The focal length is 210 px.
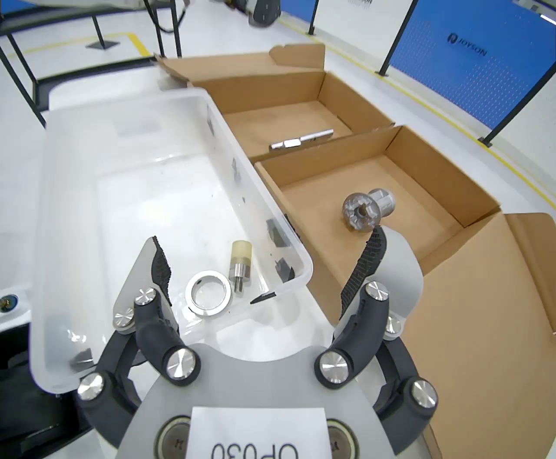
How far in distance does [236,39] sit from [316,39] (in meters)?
1.22

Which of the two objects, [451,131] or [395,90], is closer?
[451,131]

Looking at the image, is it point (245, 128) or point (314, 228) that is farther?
point (245, 128)

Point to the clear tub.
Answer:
(130, 196)

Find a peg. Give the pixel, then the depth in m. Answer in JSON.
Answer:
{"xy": [239, 261], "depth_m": 0.249}

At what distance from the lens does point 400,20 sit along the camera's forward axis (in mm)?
2212

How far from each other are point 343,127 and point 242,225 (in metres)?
0.34

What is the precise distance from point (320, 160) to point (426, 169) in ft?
0.67

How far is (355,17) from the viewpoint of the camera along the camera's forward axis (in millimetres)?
2583

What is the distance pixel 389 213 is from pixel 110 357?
13.27 inches

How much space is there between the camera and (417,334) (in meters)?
0.18

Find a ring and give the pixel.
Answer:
(208,276)

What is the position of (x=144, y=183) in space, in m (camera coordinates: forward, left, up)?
(0.310, 0.179, 0.061)

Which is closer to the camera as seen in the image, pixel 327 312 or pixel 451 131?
pixel 327 312

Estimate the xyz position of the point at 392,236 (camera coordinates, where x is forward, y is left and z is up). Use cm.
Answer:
(9.1, -5.5, -0.5)

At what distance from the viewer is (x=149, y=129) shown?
29.9cm

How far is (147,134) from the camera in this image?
303 mm

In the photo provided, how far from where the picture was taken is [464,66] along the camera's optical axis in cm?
188.3

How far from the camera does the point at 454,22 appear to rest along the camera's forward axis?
5.865ft

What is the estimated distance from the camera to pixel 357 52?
2.79 m
